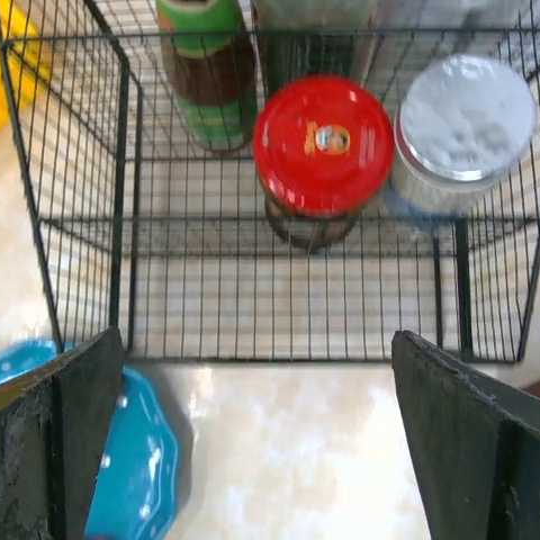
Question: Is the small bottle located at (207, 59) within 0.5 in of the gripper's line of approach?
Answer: no

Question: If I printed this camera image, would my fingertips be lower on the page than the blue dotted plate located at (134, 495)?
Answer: No.

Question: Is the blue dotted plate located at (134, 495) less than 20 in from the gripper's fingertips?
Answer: yes

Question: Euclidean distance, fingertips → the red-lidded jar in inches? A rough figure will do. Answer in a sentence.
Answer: That's about 4 in.

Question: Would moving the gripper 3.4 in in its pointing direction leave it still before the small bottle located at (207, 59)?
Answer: yes

